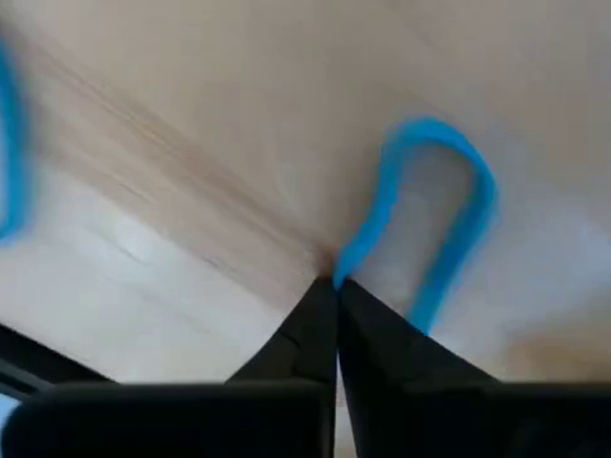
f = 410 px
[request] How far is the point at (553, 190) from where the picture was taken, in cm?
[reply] 8.8 centimetres
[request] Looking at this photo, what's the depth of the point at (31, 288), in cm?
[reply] 11.5 centimetres
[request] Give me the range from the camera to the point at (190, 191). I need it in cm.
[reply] 9.5 centimetres
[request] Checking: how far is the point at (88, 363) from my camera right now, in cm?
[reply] 13.1 centimetres
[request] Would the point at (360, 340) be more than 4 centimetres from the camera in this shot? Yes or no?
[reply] Yes
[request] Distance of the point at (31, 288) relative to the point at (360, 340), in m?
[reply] 0.096 metres
